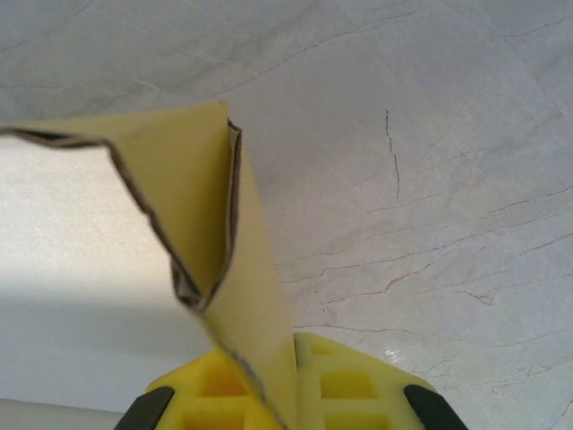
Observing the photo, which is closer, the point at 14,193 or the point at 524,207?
the point at 14,193

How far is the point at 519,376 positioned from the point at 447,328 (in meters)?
0.051

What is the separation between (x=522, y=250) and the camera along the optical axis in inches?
7.38

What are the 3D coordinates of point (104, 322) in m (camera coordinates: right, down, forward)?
(-0.088, 0.052, 0.172)

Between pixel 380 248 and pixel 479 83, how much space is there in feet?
0.328

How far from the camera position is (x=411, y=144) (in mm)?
181

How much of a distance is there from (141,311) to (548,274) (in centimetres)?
21.5

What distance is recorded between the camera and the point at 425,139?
181 millimetres

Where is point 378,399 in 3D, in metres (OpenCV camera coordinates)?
(0.017, 0.032, 0.060)

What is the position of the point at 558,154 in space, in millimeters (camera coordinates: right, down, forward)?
(147, -33, 185)

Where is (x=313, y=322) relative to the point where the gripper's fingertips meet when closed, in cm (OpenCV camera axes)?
(1.5, 2.1, 9.0)

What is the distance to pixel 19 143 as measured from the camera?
163 millimetres

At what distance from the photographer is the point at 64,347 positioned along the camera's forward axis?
0.560 feet

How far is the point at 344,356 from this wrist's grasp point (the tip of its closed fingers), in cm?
2.2

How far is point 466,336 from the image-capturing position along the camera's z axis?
18.8cm

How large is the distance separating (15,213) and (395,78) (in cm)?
19.5

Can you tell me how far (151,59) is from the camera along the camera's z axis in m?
0.171

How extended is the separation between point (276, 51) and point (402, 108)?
0.070 metres

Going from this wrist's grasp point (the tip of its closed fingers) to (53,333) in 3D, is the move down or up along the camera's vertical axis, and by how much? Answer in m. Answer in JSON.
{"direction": "down", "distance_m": 0.022}

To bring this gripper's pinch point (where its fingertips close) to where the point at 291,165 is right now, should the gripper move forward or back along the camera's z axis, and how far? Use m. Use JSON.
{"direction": "forward", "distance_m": 0.085}

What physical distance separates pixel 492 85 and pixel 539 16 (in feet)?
0.139

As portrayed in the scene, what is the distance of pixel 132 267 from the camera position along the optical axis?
0.560 ft

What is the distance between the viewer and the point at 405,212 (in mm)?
183
